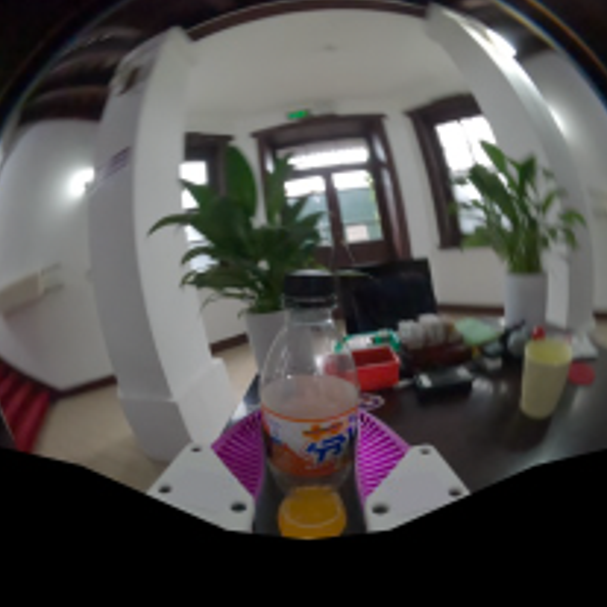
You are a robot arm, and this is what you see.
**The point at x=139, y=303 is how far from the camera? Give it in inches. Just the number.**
38.8

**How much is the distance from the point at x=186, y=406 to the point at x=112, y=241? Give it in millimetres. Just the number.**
885

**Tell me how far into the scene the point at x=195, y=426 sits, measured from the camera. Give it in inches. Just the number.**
44.5

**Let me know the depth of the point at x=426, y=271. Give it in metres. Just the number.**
1.088

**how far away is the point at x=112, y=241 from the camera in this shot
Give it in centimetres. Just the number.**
95.0

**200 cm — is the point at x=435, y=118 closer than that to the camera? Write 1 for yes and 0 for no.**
0

